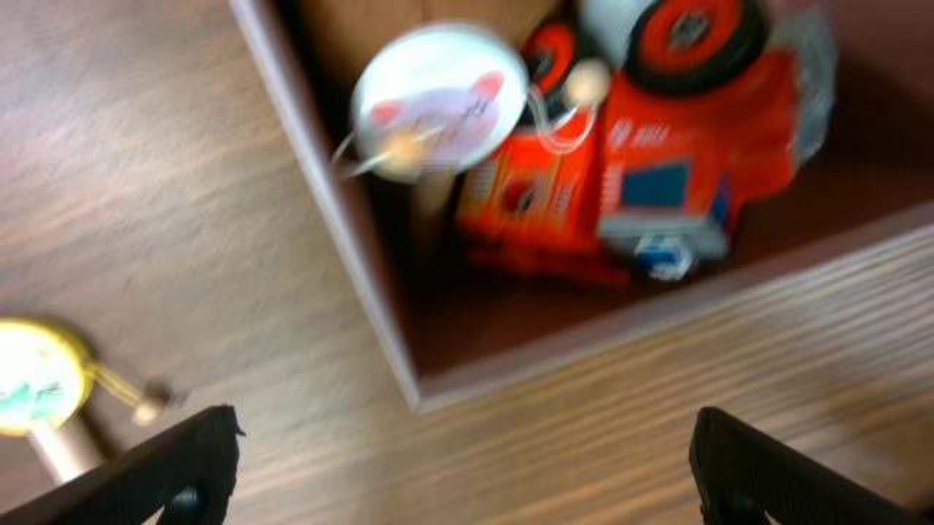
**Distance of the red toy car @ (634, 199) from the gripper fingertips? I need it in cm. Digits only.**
7.4

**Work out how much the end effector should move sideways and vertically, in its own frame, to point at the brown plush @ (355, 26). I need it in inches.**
1.0 to the left, 2.9 up

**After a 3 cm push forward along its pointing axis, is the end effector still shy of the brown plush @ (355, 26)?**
yep

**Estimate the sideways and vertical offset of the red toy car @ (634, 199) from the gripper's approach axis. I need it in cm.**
4.5 to the right, 3.2 up

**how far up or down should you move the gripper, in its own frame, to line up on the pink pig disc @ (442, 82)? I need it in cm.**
6.0 up

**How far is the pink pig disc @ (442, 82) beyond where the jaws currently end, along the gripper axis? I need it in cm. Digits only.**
5.8

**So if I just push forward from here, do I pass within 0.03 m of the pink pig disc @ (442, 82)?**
nope

